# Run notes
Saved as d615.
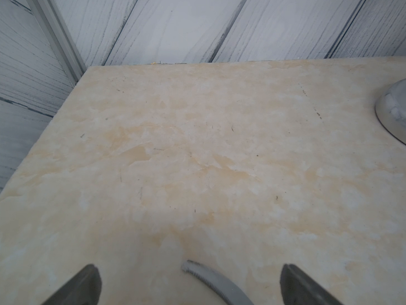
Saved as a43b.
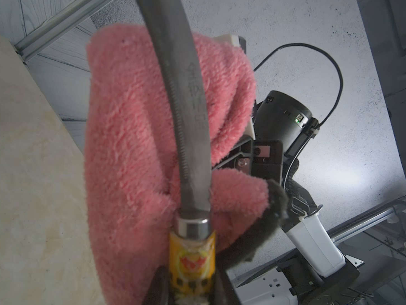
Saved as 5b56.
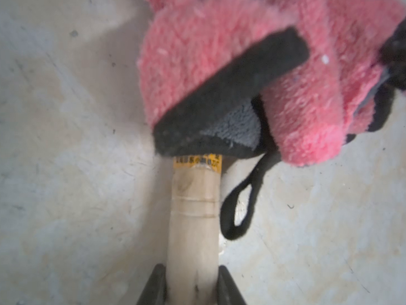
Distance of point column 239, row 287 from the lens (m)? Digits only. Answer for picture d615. 0.144
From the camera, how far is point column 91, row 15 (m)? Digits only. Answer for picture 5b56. 0.086
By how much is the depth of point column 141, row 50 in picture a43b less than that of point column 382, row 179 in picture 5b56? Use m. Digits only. 0.094
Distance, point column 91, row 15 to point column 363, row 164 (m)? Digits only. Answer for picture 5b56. 0.202
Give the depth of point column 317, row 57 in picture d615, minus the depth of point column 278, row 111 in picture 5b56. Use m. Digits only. 0.323
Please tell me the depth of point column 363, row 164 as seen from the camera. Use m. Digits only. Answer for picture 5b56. 0.158
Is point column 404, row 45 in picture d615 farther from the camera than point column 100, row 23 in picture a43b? nope
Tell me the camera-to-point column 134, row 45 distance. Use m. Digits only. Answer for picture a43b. 0.071
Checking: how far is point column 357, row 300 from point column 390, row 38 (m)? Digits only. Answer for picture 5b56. 0.165
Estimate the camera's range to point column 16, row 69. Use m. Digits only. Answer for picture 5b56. 0.073
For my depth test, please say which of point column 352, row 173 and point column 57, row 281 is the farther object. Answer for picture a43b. point column 352, row 173
